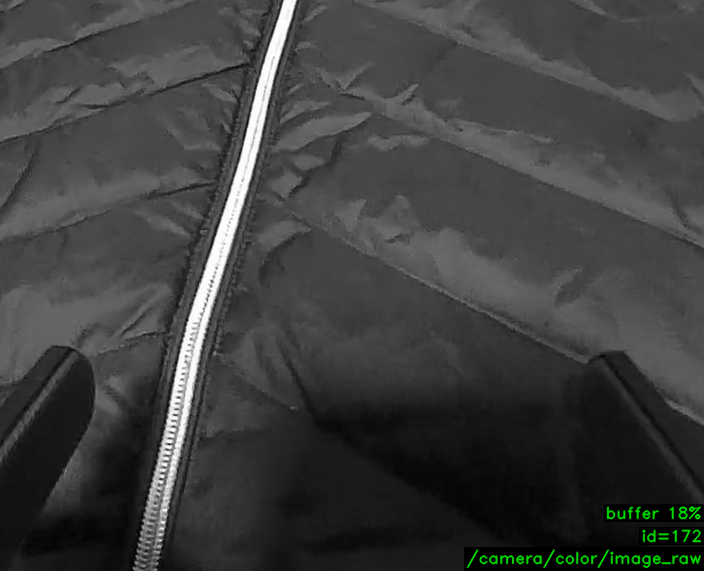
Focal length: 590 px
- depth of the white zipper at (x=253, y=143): 18.7cm
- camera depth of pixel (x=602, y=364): 10.4cm
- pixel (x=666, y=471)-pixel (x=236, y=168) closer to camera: Pixel (x=666, y=471)
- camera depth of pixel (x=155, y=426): 13.8cm
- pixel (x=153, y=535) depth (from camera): 12.5cm
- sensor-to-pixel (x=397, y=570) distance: 11.3cm
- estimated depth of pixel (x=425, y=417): 13.0cm
